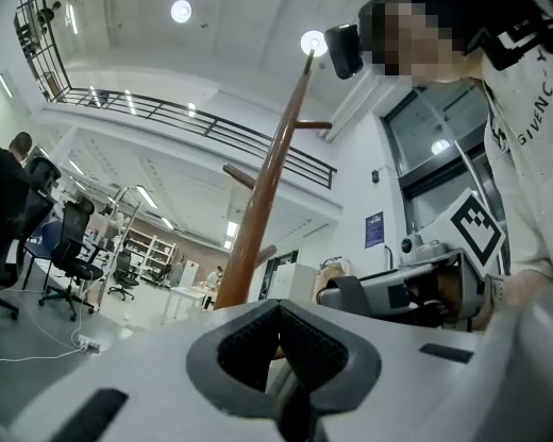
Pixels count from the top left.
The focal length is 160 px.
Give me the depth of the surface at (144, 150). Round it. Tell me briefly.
Looking through the camera, the surface at (144, 150) is about 210 centimeters away.
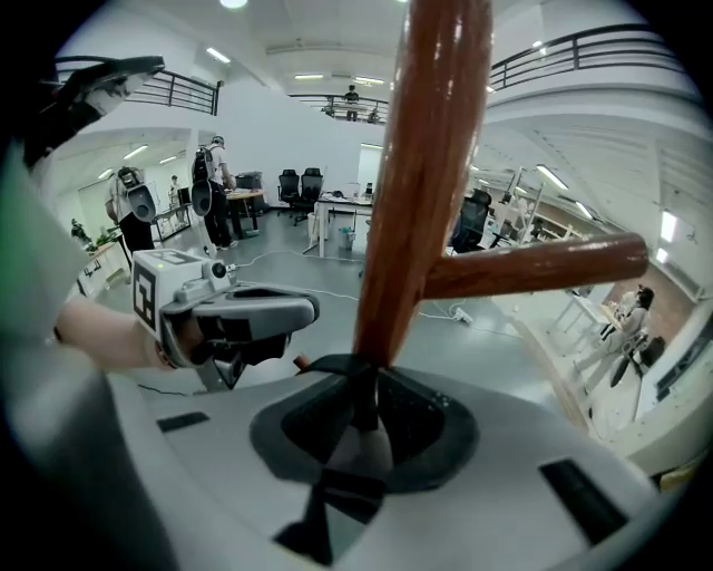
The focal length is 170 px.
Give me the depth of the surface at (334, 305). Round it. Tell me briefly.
Looking through the camera, the surface at (334, 305) is about 173 centimeters away.
